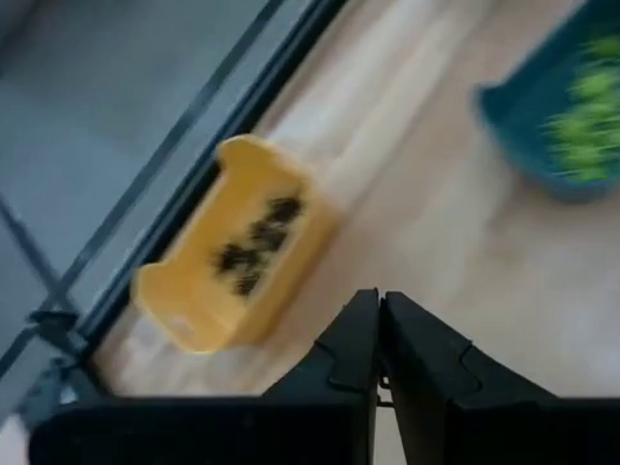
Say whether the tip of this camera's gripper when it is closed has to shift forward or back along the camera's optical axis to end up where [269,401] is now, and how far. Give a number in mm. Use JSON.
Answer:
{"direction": "back", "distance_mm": 73}

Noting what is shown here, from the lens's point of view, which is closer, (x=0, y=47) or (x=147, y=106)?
(x=147, y=106)

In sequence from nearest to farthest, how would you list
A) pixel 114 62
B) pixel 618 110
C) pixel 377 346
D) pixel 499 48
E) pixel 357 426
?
pixel 357 426
pixel 377 346
pixel 618 110
pixel 499 48
pixel 114 62

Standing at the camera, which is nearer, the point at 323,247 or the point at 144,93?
the point at 323,247

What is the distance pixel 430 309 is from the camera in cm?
29.0

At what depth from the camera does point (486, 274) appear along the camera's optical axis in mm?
280

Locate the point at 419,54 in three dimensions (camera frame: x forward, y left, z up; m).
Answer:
(0.350, -0.093, 0.151)

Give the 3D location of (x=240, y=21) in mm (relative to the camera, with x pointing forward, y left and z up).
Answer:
(1731, 277, 860)

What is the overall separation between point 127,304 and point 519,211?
35.5 centimetres

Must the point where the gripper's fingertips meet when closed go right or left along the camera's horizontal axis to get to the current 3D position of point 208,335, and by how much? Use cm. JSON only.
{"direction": "left", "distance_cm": 9.7}

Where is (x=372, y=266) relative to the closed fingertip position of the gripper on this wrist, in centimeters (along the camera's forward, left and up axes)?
(20.9, -2.9, -0.6)

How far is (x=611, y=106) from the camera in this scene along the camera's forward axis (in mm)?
264

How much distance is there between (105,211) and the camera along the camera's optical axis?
176.6 centimetres

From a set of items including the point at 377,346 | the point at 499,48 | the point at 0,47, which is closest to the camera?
the point at 377,346

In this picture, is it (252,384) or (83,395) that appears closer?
(252,384)

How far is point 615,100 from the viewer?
0.26 meters

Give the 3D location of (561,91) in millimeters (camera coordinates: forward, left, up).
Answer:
(283, -179, 101)

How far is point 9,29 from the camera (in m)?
2.54

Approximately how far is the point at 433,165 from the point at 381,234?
66 mm

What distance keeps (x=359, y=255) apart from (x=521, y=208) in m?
0.12

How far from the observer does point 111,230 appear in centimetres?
171.7

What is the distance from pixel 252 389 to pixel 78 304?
1603 millimetres

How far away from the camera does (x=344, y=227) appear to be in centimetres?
33.7

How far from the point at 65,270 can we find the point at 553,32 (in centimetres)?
191.5

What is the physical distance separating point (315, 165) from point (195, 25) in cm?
177.5

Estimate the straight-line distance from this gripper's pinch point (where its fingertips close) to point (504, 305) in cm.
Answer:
19.8

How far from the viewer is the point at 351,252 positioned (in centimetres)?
32.8
